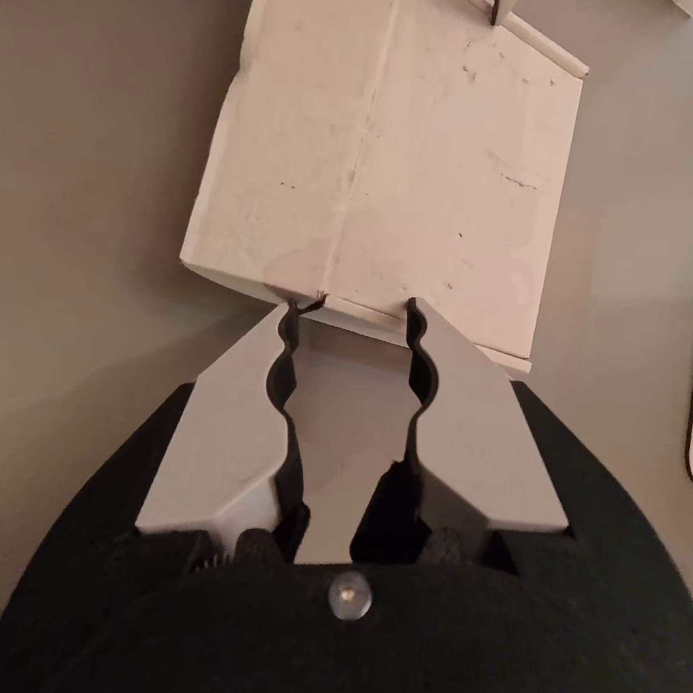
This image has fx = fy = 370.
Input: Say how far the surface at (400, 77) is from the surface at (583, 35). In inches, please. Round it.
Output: Looks like 8 inches.
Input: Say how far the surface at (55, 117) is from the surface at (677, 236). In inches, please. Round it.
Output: Looks like 16 inches.
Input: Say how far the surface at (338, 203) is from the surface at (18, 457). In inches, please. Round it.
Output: Looks like 6 inches.
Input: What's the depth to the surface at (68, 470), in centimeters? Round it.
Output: Maybe 16 centimeters.
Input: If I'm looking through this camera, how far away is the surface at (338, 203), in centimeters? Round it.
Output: That's 14 centimeters.
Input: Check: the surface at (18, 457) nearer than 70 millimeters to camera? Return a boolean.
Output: False
